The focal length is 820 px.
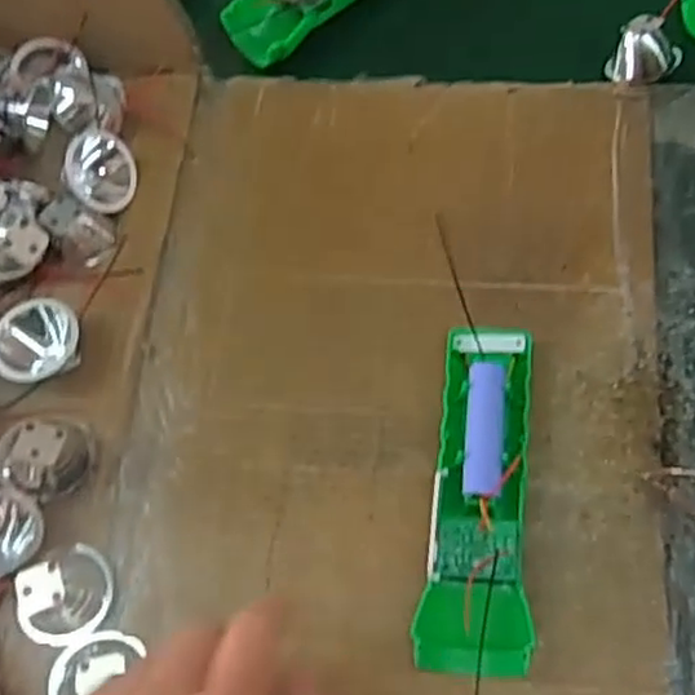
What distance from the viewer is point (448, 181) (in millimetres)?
458

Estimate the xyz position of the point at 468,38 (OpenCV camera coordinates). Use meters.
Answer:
(0.123, -0.312, 0.816)

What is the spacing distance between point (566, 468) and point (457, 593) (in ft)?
0.282

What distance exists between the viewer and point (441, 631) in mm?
347

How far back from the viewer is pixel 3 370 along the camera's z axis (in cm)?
41.8

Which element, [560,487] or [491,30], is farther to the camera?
[491,30]

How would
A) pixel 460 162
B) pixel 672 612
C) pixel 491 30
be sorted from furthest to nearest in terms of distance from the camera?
pixel 491 30 > pixel 460 162 > pixel 672 612

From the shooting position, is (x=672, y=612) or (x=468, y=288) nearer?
(x=672, y=612)

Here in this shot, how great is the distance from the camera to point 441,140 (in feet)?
1.526

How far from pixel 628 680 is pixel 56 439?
0.920 feet

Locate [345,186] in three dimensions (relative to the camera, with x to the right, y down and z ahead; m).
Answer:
(0.000, -0.092, 0.467)

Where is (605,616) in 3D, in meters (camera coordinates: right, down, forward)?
(0.117, 0.122, 0.362)

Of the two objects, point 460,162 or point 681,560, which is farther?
point 460,162

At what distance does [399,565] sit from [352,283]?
154 millimetres

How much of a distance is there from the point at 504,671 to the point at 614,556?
0.077 metres

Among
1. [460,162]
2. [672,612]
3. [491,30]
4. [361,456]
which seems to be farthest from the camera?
[491,30]

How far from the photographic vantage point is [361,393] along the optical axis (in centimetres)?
42.8

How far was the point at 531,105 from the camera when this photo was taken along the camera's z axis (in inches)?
18.07

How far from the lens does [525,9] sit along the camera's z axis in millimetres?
783

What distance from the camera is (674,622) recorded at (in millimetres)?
360

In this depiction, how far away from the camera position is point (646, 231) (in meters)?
0.426

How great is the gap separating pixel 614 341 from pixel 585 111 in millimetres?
136

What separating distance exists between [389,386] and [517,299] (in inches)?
3.22
